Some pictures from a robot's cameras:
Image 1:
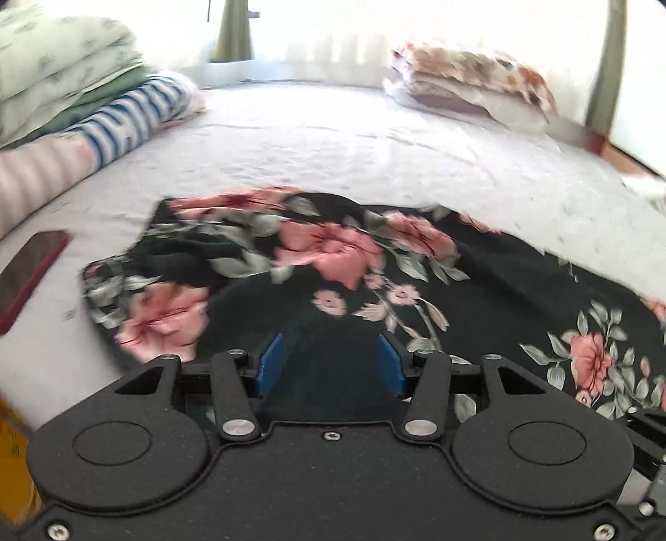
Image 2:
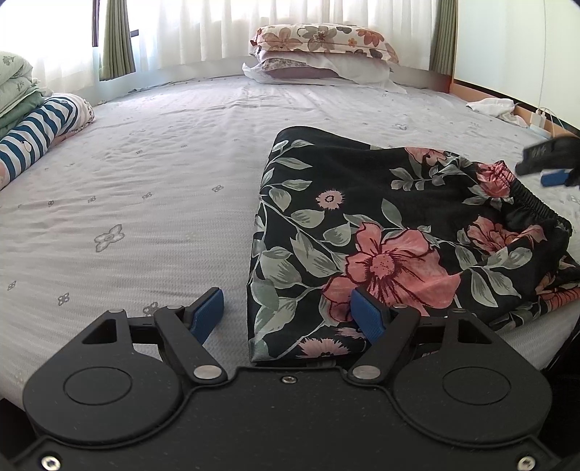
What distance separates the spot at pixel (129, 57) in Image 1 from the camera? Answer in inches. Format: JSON {"answer_in": 19.7}
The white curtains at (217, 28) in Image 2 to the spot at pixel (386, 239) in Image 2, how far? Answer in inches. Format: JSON {"answer_in": 67.6}
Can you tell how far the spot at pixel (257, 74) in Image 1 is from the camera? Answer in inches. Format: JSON {"answer_in": 59.4}
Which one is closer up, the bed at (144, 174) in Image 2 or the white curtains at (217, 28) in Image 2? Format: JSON {"answer": "bed"}
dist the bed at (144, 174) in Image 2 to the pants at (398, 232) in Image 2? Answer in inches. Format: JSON {"answer_in": 12.3}
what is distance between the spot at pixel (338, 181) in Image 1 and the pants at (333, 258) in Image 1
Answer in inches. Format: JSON {"answer_in": 8.0}
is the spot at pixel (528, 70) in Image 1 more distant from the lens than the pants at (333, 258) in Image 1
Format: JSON {"answer": true}
